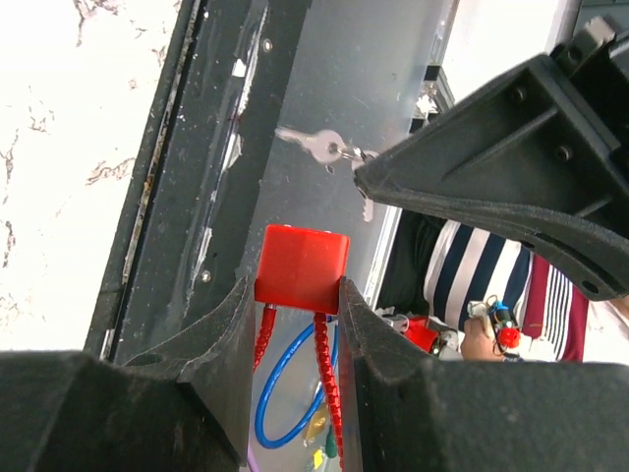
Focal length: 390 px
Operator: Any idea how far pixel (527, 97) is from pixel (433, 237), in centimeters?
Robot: 92.6 cm
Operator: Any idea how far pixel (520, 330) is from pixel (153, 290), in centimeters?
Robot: 98.1 cm
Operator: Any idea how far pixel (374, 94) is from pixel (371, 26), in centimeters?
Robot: 9.7 cm
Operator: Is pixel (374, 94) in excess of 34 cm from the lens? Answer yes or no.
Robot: yes
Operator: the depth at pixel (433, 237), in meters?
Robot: 1.049 m
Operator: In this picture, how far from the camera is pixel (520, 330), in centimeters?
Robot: 101.7 cm
